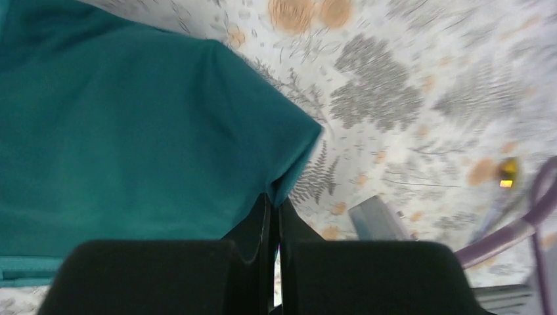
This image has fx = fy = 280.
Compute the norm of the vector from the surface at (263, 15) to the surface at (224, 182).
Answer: 5.5 inches
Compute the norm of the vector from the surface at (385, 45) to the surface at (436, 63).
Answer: 2.9 inches
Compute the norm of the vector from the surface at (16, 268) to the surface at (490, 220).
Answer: 24.8 inches
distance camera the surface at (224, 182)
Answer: 9.4 inches
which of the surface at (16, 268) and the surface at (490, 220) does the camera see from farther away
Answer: The surface at (490, 220)
